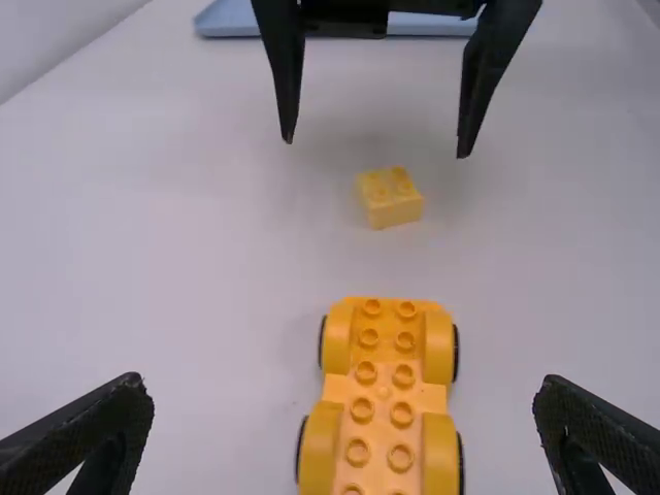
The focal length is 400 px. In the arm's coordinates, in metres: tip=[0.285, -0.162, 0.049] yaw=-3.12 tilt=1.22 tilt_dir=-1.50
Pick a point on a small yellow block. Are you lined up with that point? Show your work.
Small yellow block: at (396, 216)
Spot straight below the gripper: (368, 478)
Offset right in the image: about 0.025 m
Offset up in the image: about 0.149 m
Image right, in the arm's axes = (cos(yaw), sin(yaw)) = (cos(-3.12), sin(-3.12)) = (-1.000, -0.022)
Image up, in the arm's axes = (-sin(yaw), cos(yaw)) = (0.022, -1.000)
Move = offset right * image right + offset up * image up = 0.025 * (-1.000, -0.022) + 0.149 * (0.022, -1.000) = (-0.022, -0.150) m
Target = tip + move = (0.285, -0.162) + (-0.022, -0.150) = (0.263, -0.312) m
Length of the move = sqrt((-0.022)^2 + (-0.150)^2) = 0.152 m
Lined up (within 0.02 m)? 0.152 >= 0.02, so no
